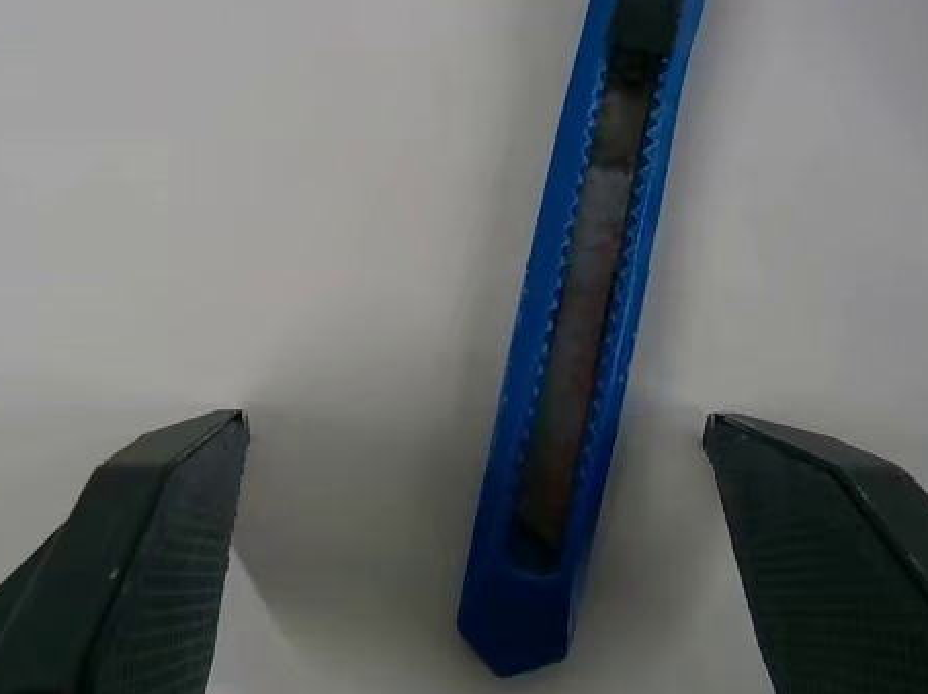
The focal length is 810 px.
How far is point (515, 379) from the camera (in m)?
0.10
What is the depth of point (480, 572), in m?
0.10
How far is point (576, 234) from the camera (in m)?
0.10
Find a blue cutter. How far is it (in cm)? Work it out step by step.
Location: (586, 271)
Edges: (528, 259), (646, 284)
Span in the image = √((646 − 528)² + (284 − 259)²) = 121 px
True span ≈ 1.5 cm
Depth = focal length × true span / span in the image = 810 × 1.5 / 121 = 10.0 cm
